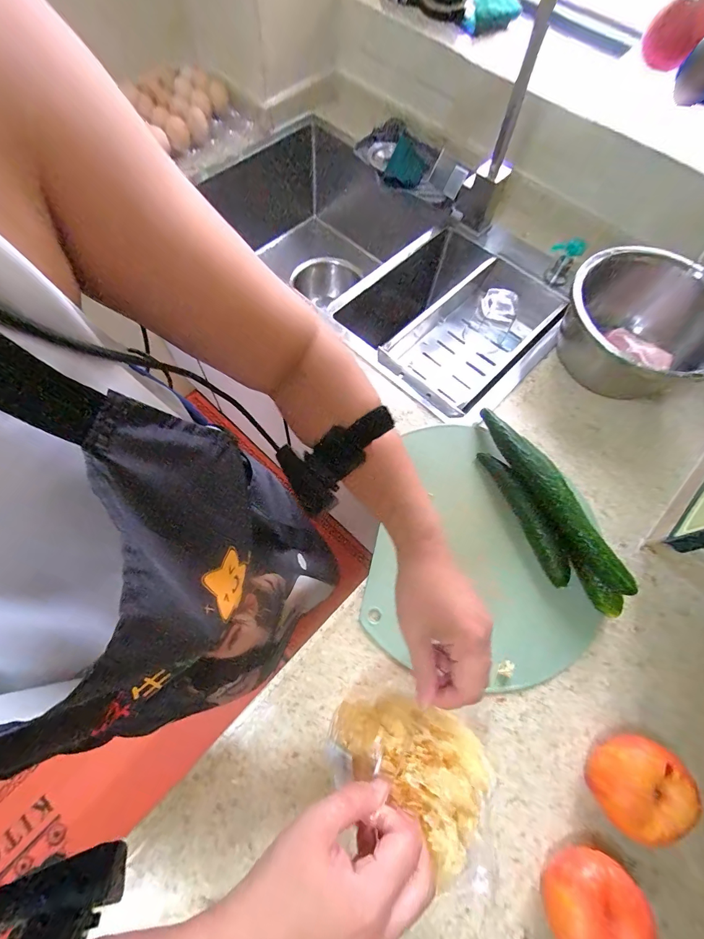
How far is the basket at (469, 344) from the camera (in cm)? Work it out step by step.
Endpoints: (419, 401), (542, 282)
Actual size ~ 29.8 cm
Size in the image = sqrt((542 - 419)**2 + (401 - 282)**2) = 171 px
Focal length ~ 360 px
Depth = focal length * actual size / size in the image = 360 * 29.8 / 171 = 62.7 cm
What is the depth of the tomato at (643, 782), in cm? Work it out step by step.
Endpoints: (605, 737), (681, 839)
Actual size ~ 13.1 cm
Size in the image = sqrt((681 - 605)**2 + (839 - 737)**2) = 127 px
Depth = focal length * actual size / size in the image = 360 * 13.1 / 127 = 37.1 cm
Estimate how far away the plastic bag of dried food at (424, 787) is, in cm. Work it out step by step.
Endpoints: (342, 702), (471, 865)
Actual size ~ 16.5 cm
Size in the image = sqrt((471 - 342)**2 + (865 - 702)**2) = 208 px
Depth = focal length * actual size / size in the image = 360 * 16.5 / 208 = 28.6 cm
